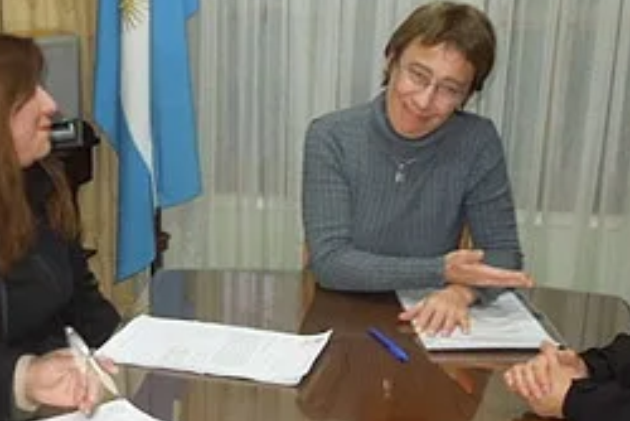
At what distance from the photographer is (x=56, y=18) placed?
10.7 feet

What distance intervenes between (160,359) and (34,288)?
0.34 m

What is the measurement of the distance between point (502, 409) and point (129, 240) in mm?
1899

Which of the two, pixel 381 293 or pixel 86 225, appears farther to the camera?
pixel 86 225

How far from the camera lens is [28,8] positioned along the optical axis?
3.24 meters

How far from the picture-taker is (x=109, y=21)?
126 inches

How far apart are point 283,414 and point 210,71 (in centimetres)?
198

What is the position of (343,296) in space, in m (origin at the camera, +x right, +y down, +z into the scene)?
(0.05, 0.15, 2.09)

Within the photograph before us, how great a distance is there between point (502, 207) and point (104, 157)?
1.45 metres

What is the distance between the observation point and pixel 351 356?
1.78m

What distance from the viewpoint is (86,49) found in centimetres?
335

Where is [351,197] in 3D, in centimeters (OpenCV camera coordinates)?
(7, -3, 235)

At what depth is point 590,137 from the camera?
3.32 metres

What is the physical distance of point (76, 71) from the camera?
10.4 feet

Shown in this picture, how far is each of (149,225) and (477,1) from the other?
111 centimetres

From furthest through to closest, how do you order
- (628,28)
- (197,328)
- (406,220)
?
(628,28), (406,220), (197,328)

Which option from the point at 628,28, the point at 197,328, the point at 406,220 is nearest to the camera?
the point at 197,328

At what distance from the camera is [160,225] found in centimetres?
349

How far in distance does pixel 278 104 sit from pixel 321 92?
133mm

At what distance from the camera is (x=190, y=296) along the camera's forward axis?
6.65 feet

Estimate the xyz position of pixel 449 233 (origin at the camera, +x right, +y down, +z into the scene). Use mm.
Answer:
(274, 47, 2406)
